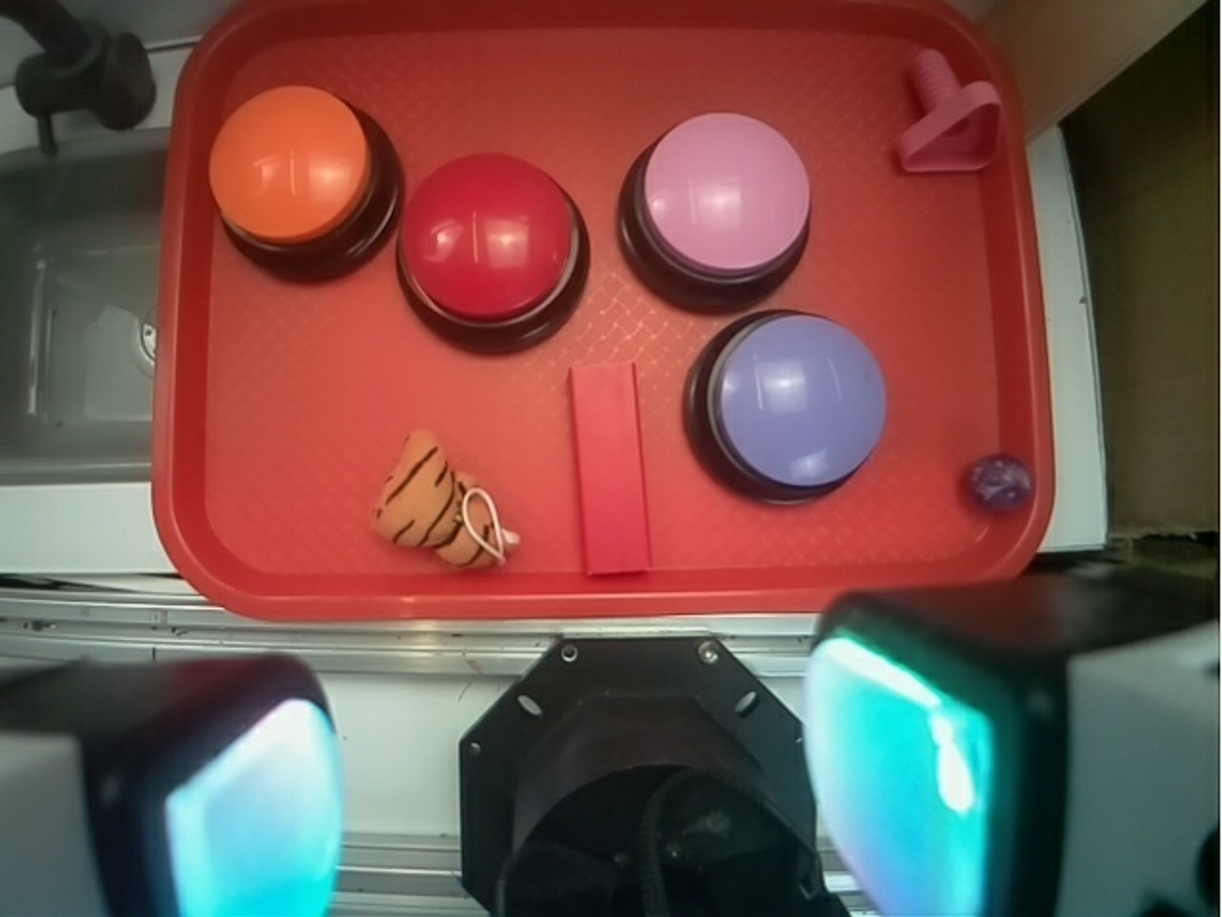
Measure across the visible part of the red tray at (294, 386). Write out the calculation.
Actual size ≈ 41.8 cm
Edge pixels: (161, 310), (1041, 310)
Apparent size = 1041 - 161 = 880 px
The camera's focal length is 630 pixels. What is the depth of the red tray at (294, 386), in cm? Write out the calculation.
Depth = focal length · actual size / apparent size = 630 · 41.8 / 880 = 29.9 cm
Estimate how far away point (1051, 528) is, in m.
0.302
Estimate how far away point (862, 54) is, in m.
0.306
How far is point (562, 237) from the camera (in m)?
0.270
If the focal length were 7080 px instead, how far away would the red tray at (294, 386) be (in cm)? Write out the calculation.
Depth = focal length · actual size / apparent size = 7080 · 41.8 / 880 = 336.3 cm
